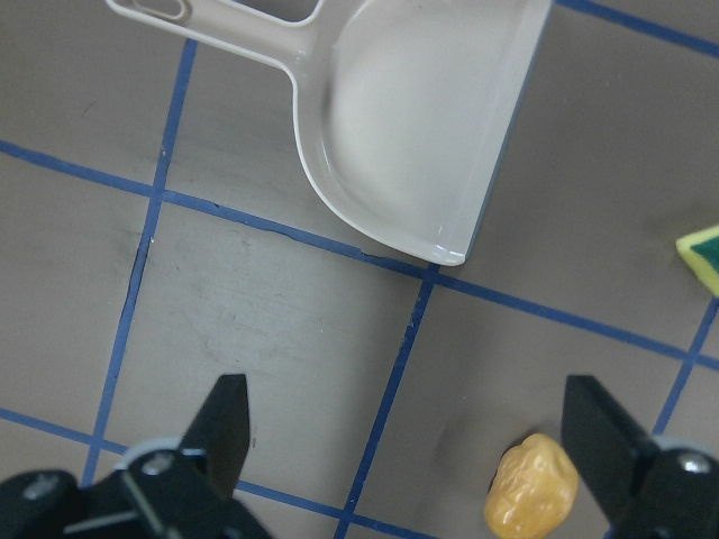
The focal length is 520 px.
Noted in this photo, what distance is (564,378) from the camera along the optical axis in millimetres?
454

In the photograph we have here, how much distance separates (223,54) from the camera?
0.423 meters

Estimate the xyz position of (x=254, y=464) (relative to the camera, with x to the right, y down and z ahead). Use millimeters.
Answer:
(-97, 174, 460)

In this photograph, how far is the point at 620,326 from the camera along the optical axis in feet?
1.478

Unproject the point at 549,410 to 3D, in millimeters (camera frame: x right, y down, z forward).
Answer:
(164, 126, 458)

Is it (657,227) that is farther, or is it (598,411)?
(657,227)

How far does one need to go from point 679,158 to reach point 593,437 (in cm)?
39.9

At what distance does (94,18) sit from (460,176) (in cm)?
32.4

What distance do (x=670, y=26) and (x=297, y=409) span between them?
44.8 cm

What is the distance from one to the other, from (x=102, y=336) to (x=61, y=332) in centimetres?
3.5

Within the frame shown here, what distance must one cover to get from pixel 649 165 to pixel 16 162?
0.527 metres

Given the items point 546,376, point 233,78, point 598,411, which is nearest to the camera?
point 598,411

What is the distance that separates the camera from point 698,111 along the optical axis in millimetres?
431

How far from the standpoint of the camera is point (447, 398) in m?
0.456

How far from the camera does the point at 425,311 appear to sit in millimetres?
449

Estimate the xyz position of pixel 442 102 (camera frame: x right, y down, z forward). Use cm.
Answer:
(6.5, -13.8, 43.3)

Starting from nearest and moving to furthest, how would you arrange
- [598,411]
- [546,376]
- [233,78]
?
[598,411] → [233,78] → [546,376]

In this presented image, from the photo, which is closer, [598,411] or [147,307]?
[598,411]

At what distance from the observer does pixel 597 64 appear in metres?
0.426

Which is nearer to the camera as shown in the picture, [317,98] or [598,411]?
[598,411]

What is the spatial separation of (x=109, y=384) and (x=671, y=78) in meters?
0.540

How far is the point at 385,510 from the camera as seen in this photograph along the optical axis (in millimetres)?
465

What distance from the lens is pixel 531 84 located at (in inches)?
16.84
